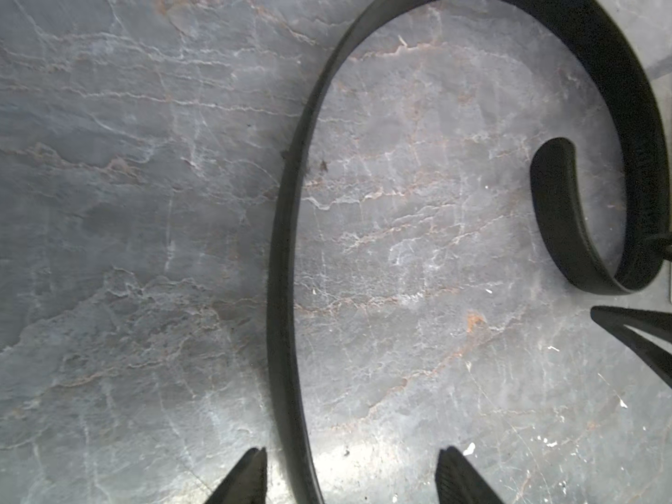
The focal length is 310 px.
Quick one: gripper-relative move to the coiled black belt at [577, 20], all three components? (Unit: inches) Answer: right 7.7 inches, up 6.1 inches, forward 10.8 inches
